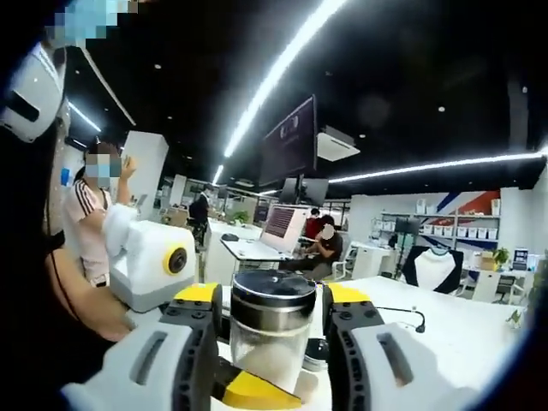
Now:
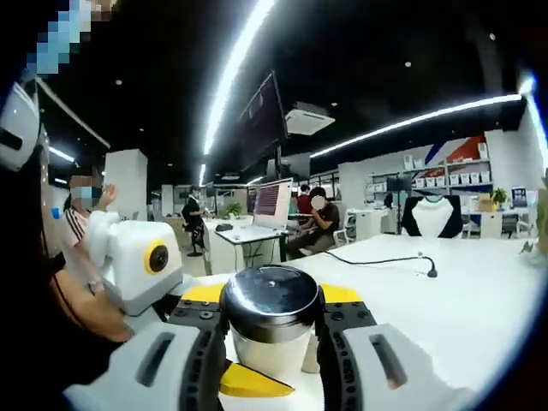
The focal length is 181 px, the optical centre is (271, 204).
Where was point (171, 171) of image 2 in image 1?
[189, 164]
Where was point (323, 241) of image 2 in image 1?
[321, 269]
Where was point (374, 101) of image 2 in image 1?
[401, 140]
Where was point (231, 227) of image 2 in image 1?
[237, 239]
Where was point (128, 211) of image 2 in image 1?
[138, 192]
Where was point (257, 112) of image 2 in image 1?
[289, 133]
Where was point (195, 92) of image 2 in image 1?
[230, 93]
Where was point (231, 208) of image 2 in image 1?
[239, 215]
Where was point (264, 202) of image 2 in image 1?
[275, 222]
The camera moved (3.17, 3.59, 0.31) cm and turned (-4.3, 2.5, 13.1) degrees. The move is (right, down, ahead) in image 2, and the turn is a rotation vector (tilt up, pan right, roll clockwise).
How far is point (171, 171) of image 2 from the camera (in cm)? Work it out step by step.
Same point in image 1: (189, 164)
Lens distortion: too large to triangulate
Estimated depth ≈ 519.9 cm
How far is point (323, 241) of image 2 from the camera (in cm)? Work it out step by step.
Same point in image 1: (321, 269)
Lens distortion: small
Without the rotation = (321, 269) rotated by (4.3, -2.5, -13.1) degrees = (323, 242)
Shift in y = 242 - 241 = 1 px, too small to triangulate
Estimated depth ≈ 195.5 cm
